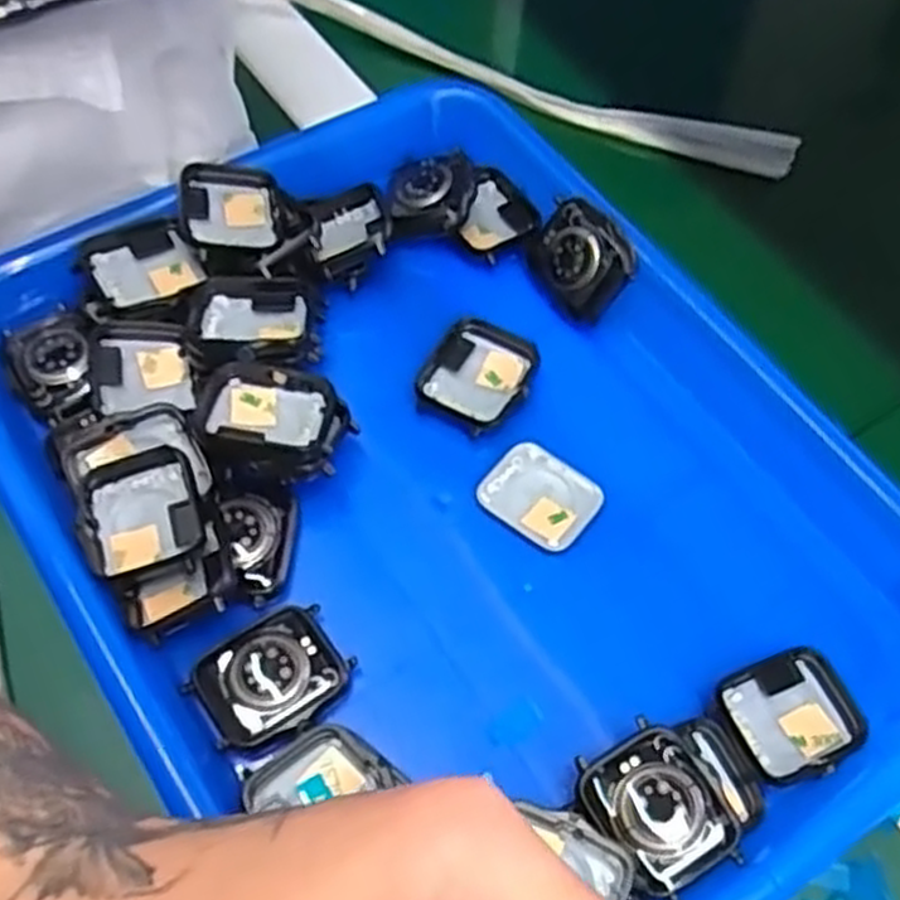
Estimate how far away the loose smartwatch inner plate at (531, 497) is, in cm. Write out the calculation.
Edge pixels: (494, 466), (585, 528)
Real size ≈ 4.0 cm
Size in pixels = √((585 - 494)² + (528 - 466)²) = 110 px
Focal length ≈ 950 px
Distance = focal length × real size / size in pixels = 950 × 4.0 / 110 = 34.5 cm
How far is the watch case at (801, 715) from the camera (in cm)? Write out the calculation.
Edge pixels: (757, 662), (828, 770)
Real size ≈ 4.2 cm
Size in pixels = √((828 - 757)² + (770 - 662)²) = 129 px
Distance = focal length × real size / size in pixels = 950 × 4.2 / 129 = 30.9 cm
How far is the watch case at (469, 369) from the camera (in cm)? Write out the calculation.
Edge pixels: (502, 329), (451, 419)
Real size ≈ 3.9 cm
Size in pixels = √((502 - 451)² + (419 - 329)²) = 103 px
Distance = focal length × real size / size in pixels = 950 × 3.9 / 103 = 36.0 cm
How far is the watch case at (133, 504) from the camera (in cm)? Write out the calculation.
Edge pixels: (77, 535), (199, 495)
Real size ≈ 4.2 cm
Size in pixels = √((199 - 77)² + (535 - 495)²) = 128 px
Distance = focal length × real size / size in pixels = 950 × 4.2 / 128 = 31.2 cm
